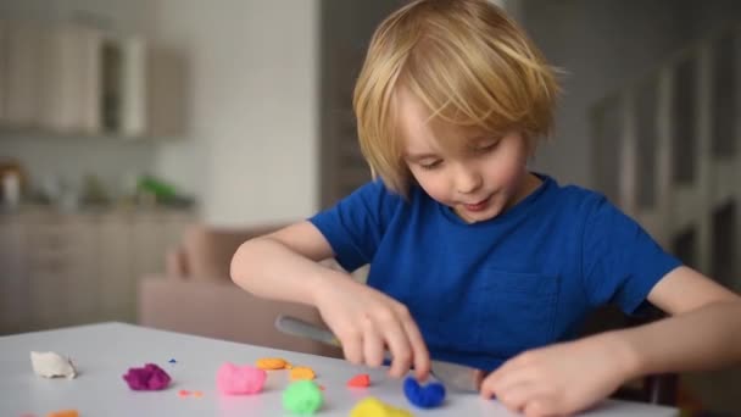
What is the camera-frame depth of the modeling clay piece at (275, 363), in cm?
65.8
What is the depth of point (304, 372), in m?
0.62
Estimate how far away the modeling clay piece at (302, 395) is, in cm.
51.6
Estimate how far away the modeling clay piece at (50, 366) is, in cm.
62.4
